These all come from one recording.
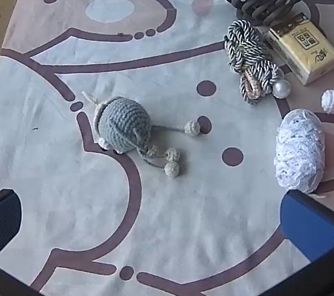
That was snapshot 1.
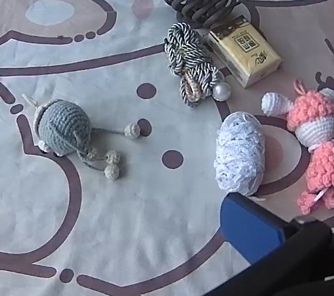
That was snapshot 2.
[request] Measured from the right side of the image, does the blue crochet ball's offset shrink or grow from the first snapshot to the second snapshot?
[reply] grow
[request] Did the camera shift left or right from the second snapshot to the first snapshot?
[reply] left
